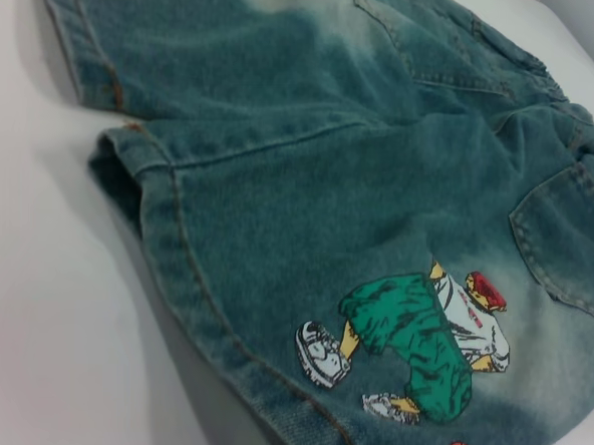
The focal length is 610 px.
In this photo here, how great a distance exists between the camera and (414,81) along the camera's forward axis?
0.42m

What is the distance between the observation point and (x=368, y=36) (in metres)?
0.42

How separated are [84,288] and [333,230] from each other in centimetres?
11.8

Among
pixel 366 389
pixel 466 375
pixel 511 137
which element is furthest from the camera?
pixel 511 137

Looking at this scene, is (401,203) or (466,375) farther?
(401,203)

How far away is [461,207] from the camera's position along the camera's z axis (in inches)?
13.45

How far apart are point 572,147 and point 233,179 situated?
34.8cm

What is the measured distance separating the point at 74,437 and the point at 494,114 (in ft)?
1.26

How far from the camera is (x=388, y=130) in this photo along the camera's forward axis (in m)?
0.30

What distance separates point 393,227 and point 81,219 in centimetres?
15.3

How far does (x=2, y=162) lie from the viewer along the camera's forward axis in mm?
197

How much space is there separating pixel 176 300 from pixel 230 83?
12.7cm

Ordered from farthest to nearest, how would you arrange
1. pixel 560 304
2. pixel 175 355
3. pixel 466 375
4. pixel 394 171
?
pixel 560 304 > pixel 394 171 > pixel 466 375 > pixel 175 355

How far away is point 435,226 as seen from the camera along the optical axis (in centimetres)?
31.3

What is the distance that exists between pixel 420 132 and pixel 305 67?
0.253 feet

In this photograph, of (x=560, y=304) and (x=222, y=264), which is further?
(x=560, y=304)

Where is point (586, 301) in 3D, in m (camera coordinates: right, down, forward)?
(0.172, 0.047, 0.368)

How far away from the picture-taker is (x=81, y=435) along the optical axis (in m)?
0.17

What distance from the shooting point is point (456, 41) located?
51.3cm

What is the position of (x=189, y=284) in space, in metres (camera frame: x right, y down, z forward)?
(-0.037, 0.021, 0.208)

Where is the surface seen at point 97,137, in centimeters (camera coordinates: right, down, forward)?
(-7.3, -3.1, 22.4)

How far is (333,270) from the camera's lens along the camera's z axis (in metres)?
0.25

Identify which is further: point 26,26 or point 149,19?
point 149,19
